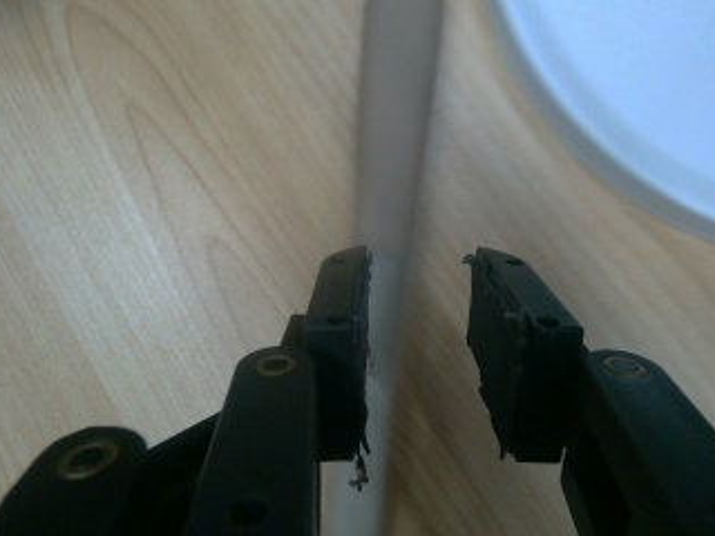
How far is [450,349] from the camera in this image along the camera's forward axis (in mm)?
140

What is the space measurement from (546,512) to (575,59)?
132mm

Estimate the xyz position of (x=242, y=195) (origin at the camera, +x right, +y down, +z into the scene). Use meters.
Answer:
(-0.034, -0.022, 0.146)

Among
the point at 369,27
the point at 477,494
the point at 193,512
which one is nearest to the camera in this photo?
the point at 193,512

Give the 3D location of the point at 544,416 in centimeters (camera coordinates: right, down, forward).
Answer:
(3.0, 2.4, 7.7)

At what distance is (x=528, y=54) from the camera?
0.465 feet

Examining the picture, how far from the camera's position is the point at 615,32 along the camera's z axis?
0.14 m

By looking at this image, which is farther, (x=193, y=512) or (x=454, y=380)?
(x=454, y=380)

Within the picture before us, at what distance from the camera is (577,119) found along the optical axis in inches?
5.47

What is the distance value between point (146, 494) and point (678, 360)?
14.6 cm

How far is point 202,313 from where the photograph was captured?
14.1 centimetres

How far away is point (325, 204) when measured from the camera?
0.15 m

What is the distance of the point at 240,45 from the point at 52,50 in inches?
2.29

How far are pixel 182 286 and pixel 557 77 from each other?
12.6 cm

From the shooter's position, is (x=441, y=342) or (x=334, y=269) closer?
(x=334, y=269)

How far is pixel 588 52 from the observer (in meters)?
0.14

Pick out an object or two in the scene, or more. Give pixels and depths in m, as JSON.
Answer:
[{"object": "handle", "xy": [392, 135], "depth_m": 0.150}]

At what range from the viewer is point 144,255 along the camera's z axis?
0.470 ft
